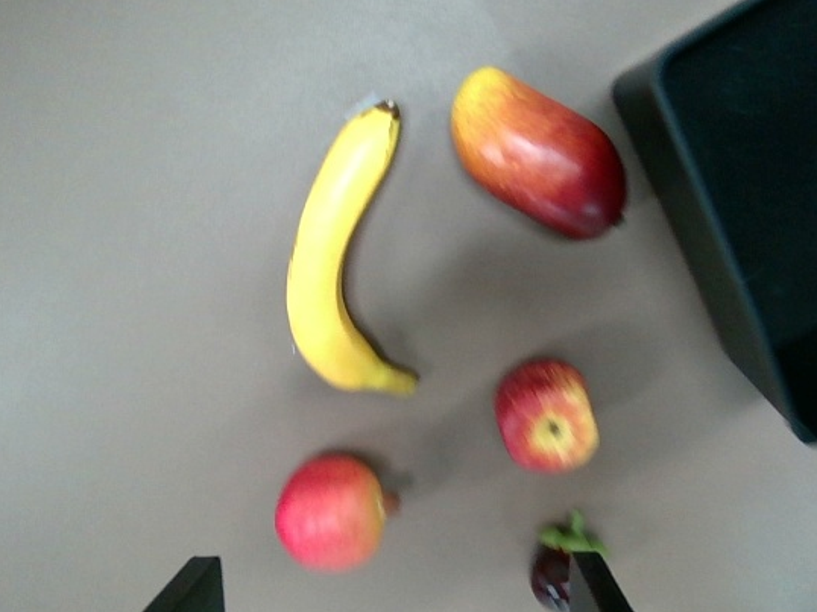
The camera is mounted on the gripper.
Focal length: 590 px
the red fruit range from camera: 15 inches
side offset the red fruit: 2 inches left
